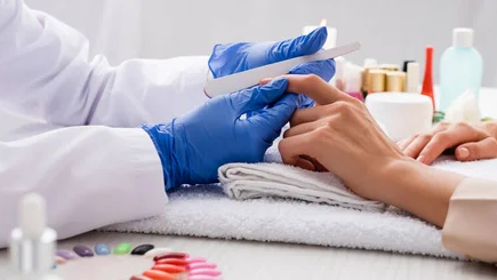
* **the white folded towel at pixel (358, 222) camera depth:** 1.21 m
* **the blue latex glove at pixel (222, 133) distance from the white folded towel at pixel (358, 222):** 0.18 m
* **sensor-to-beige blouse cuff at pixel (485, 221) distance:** 1.17 m
